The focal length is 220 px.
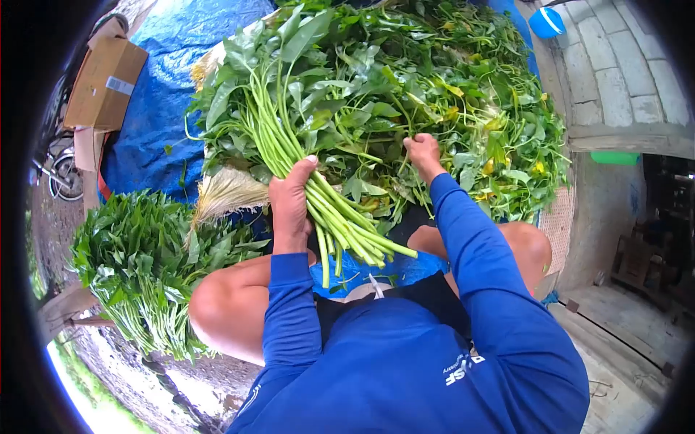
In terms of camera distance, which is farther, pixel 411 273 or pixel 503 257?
pixel 411 273

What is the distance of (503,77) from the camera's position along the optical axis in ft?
1.74

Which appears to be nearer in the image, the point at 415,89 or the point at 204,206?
the point at 204,206

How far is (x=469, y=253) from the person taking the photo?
1.115 ft

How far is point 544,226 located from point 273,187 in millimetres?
1154

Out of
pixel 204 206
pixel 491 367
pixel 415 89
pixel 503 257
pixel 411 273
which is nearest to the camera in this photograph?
pixel 491 367

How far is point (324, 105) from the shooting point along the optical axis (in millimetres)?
370

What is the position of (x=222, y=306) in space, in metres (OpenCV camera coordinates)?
(-0.230, 0.131, 0.282)

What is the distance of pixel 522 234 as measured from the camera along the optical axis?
1.149ft

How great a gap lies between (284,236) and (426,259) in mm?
574

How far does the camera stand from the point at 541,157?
20.83 inches

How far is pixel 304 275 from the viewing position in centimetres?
33.7

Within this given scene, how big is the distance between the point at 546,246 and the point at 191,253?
787mm

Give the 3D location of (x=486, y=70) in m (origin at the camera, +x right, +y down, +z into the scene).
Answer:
(0.397, -0.517, 0.539)

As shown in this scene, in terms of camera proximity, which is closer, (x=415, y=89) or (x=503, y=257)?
(x=503, y=257)

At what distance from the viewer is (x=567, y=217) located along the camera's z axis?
2.854 feet

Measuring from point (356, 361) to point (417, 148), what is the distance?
1.475 ft

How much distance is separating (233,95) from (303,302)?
1.397 feet

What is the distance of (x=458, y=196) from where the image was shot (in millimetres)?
405

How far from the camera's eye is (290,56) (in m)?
0.30

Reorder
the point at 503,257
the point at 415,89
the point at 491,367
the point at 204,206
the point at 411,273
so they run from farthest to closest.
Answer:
the point at 411,273
the point at 415,89
the point at 204,206
the point at 503,257
the point at 491,367

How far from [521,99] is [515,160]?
21.1 cm

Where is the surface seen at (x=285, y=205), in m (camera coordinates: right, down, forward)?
(-0.125, -0.027, 0.319)
